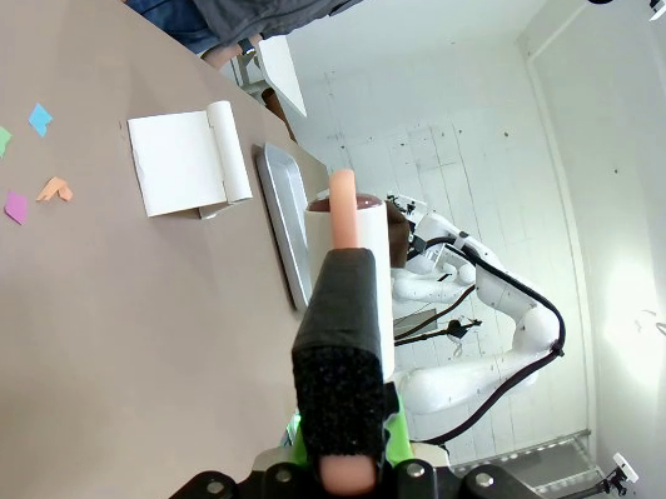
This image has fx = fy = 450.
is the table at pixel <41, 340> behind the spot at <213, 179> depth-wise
Nope.

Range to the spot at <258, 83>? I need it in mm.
Around 1425 mm.

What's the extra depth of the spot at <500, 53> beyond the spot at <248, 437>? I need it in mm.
Around 3150 mm.

